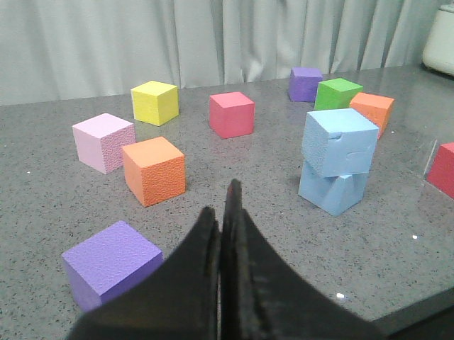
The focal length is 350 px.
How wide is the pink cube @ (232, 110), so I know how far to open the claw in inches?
3.2 in
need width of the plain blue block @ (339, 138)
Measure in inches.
3.4 in
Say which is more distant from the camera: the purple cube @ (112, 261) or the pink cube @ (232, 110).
The pink cube
